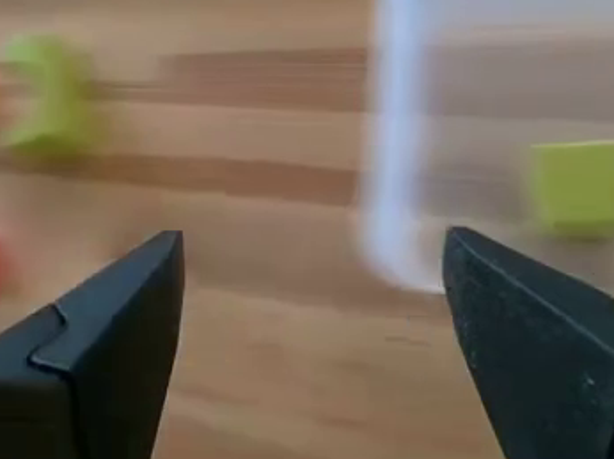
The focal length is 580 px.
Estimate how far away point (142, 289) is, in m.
0.080
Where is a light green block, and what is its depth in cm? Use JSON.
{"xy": [582, 172], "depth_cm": 20.2}
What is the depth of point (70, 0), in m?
0.342
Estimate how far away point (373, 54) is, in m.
0.273
